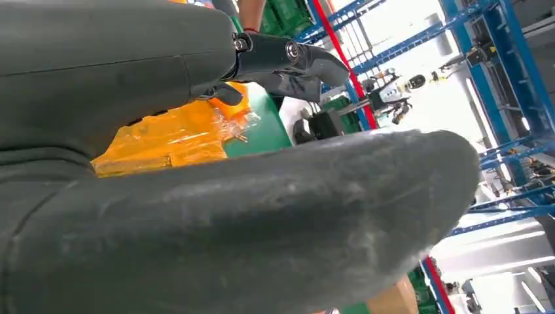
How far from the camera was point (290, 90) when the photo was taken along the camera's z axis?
2.719 ft

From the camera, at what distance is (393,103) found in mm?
3604

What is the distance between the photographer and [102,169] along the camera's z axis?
28.8 cm

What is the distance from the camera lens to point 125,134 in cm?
33.2
